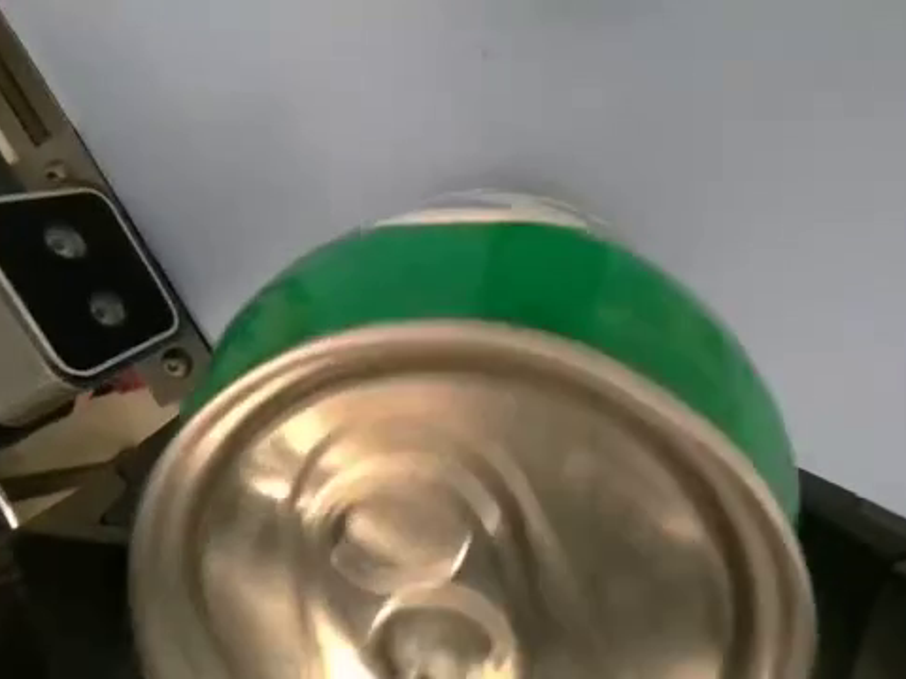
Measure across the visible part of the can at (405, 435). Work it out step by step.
Actual span ≈ 6.9 cm
Endpoints: (180, 435), (784, 435)
Span in pixels = 784 - 180 = 604 px
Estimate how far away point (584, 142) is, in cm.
13.7
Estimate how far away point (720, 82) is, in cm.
13.0
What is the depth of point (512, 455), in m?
0.062
